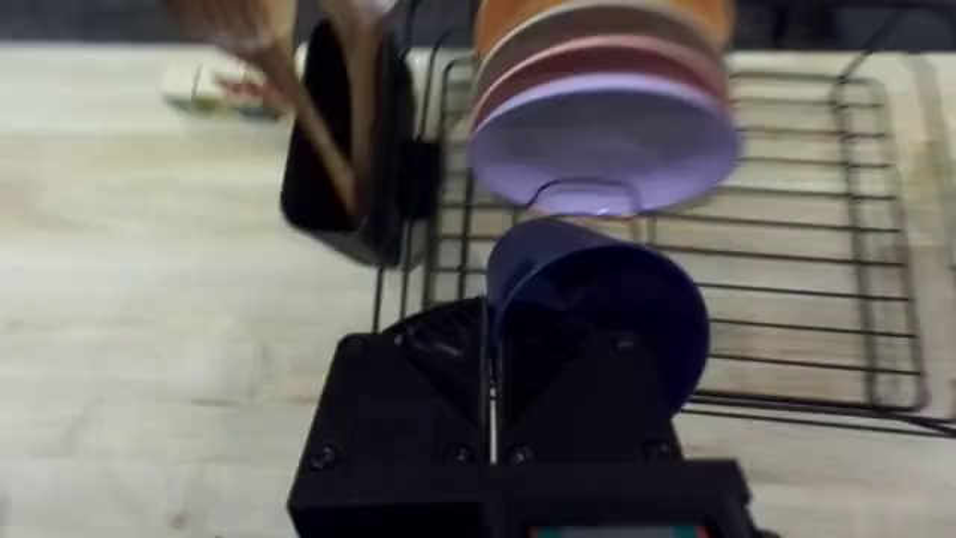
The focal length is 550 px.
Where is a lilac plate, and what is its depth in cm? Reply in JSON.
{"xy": [608, 144], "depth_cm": 38.2}
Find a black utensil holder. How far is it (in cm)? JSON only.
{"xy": [366, 236], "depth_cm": 33.4}
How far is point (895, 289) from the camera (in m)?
0.431
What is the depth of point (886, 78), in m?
0.482
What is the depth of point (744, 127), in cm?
47.2
